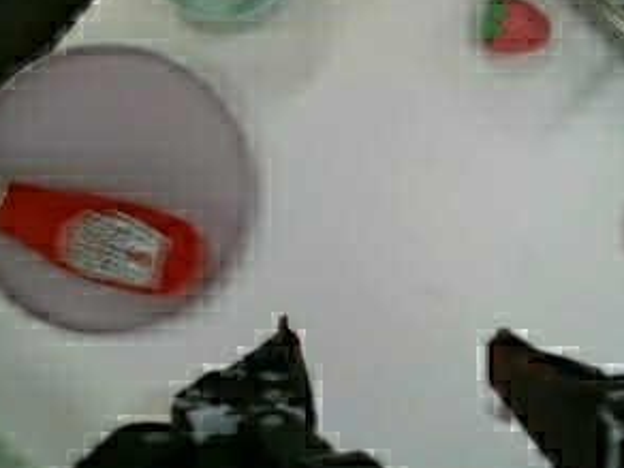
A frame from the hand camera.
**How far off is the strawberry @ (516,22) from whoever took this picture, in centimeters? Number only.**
48.7

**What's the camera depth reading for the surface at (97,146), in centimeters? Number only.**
48.4

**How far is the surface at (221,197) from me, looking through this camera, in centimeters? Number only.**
49.4

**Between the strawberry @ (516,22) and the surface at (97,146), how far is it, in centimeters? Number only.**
31.9

